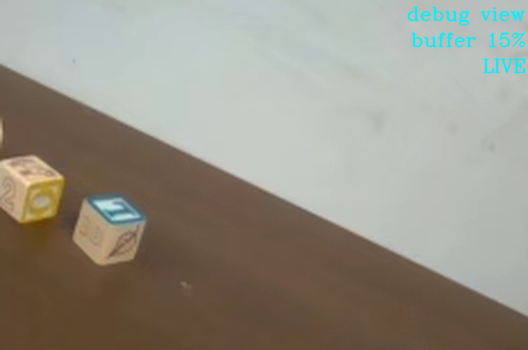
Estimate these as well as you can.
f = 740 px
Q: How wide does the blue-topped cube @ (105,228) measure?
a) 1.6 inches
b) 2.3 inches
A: a) 1.6 inches
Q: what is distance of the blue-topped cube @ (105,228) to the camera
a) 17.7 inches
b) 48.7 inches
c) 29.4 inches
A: a) 17.7 inches
